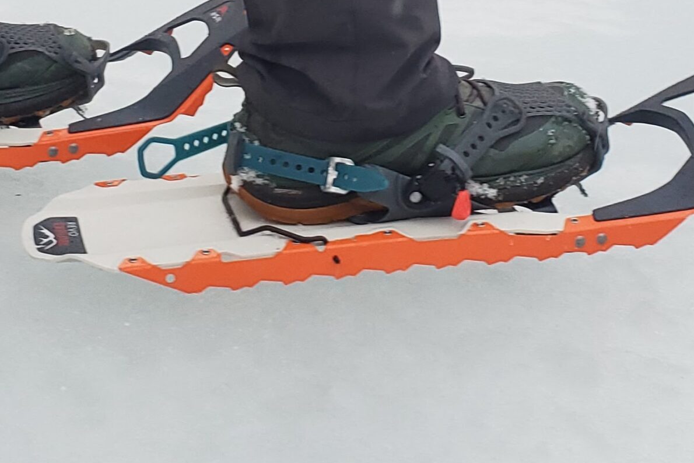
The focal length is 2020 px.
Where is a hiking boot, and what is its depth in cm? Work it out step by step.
Location: (494, 173)
Edge pixels: (231, 182), (605, 128)
Apparent span = sqrt((605 - 231)^2 + (182 - 128)^2) = 378 px
Actual span: about 29.5 cm
Distance from the camera = focal length * actual span / apparent span = 2020 * 29.5 / 378 = 157.6 cm
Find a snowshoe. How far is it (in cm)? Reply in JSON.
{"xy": [386, 201], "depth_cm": 154.5}
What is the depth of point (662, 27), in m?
2.04
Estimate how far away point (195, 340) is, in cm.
147.0
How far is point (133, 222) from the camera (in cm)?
156.5
